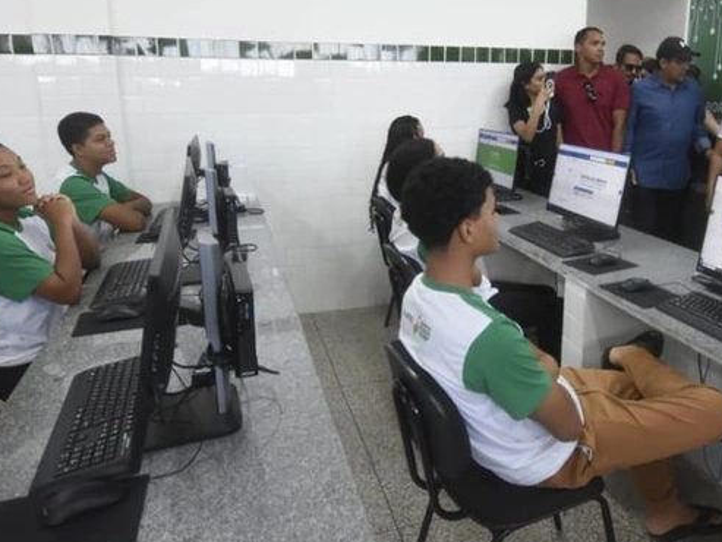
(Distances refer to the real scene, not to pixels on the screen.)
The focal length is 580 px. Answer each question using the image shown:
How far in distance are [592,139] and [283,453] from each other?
311 cm

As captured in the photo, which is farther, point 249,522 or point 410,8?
point 410,8

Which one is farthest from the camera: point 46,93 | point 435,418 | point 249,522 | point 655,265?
point 46,93

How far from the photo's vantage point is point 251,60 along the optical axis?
354 centimetres

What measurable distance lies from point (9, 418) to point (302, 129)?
2579 millimetres

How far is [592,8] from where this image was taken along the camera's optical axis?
620 cm

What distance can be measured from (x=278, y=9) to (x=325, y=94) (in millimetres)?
572

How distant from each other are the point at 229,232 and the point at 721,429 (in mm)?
1845

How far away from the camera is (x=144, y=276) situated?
236 centimetres

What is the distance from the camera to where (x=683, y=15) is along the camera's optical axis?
4.39 meters

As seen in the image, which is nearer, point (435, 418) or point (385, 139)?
point (435, 418)

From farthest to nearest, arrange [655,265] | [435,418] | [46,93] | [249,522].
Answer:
1. [46,93]
2. [655,265]
3. [435,418]
4. [249,522]

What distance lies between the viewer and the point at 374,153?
3.85 metres

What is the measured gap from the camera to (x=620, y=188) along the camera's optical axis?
7.50 ft

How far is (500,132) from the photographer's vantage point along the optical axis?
11.6 feet

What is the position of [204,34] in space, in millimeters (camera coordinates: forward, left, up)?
(3449, 900, 1404)

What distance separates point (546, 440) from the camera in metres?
1.44

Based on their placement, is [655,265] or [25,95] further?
[25,95]

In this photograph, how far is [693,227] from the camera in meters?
3.57

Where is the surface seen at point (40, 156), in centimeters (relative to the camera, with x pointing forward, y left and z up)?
(345, 172, 66)

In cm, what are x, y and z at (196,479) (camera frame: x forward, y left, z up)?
(121, 29, -38)

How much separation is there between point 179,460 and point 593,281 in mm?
1437

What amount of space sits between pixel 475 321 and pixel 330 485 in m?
0.44
